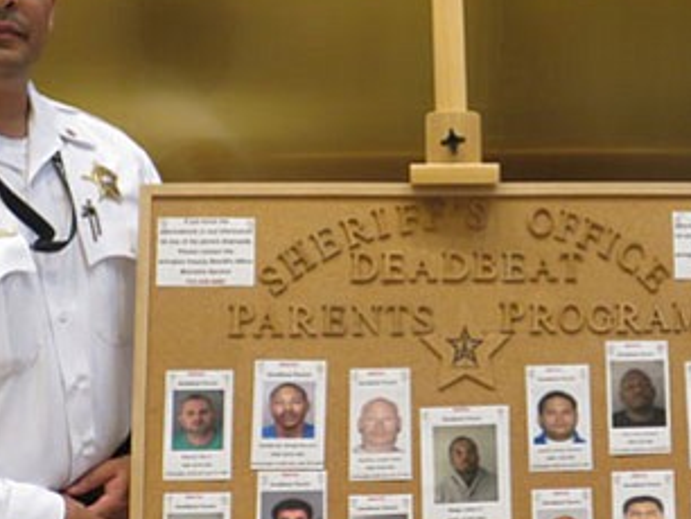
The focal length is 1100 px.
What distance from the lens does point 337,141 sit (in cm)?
260

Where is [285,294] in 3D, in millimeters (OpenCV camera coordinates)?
(-86, 51, 1657)

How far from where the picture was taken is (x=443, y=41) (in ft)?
5.61

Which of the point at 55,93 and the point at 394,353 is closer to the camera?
the point at 394,353

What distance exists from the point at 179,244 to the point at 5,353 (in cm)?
29

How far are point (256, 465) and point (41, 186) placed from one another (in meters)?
0.56

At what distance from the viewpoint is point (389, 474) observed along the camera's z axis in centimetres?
162

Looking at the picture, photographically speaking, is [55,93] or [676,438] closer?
[676,438]

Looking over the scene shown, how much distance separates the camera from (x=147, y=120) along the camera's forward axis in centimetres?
256

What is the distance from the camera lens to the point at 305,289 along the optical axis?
166cm

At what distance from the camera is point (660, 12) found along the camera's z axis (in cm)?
261

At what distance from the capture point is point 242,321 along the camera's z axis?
5.43 ft

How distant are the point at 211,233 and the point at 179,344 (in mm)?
168

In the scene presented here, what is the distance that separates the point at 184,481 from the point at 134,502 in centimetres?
7

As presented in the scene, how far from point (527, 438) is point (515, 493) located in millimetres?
80

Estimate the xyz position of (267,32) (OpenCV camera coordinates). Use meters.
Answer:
(-0.18, -0.52, 2.55)

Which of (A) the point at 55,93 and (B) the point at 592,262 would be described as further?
(A) the point at 55,93

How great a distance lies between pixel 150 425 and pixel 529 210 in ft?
2.08

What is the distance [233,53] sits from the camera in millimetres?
2563

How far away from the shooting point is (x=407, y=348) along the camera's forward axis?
1.64 m

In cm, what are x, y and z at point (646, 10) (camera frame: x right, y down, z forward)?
(74, -61, 261)
